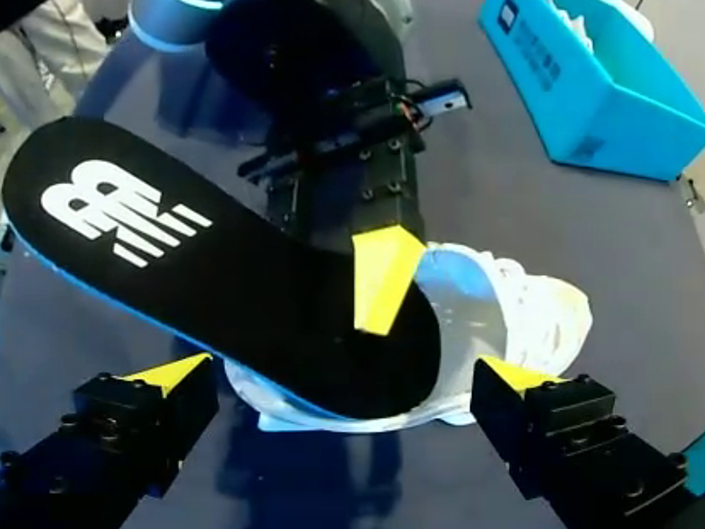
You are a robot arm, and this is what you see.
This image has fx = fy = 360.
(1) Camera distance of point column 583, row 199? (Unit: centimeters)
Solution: Point column 583, row 199 sits about 37.7 cm away.
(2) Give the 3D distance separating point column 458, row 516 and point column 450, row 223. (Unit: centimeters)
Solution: 27.0 cm or so.
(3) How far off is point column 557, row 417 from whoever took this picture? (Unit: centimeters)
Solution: That's 6.5 cm.
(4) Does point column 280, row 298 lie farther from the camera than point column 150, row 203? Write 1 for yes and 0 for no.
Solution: 1
